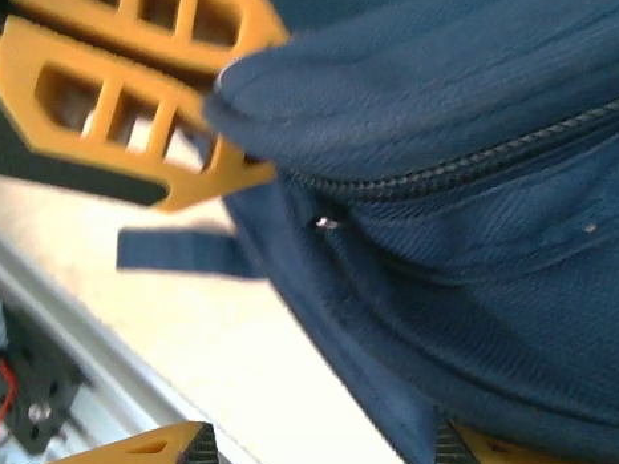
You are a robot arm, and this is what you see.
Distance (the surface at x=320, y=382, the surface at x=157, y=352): 4.3 in
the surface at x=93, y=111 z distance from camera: 3.3 in
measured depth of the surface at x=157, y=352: 12.0 in
